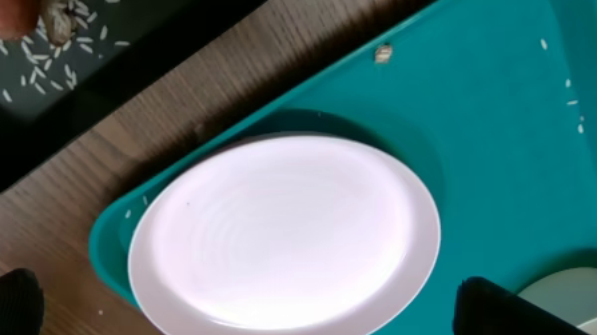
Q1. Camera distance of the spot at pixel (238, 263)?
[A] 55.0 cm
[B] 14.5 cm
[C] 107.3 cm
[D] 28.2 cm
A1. D

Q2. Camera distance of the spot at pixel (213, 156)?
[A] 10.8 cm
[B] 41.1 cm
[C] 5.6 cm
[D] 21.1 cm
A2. D

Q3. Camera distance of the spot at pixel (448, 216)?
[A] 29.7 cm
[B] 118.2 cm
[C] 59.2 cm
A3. A

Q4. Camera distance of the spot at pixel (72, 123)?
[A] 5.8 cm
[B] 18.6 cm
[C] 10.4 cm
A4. B

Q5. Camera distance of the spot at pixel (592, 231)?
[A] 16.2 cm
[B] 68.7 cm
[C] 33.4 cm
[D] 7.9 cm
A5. C

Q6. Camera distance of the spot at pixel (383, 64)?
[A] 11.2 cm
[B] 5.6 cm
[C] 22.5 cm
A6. C

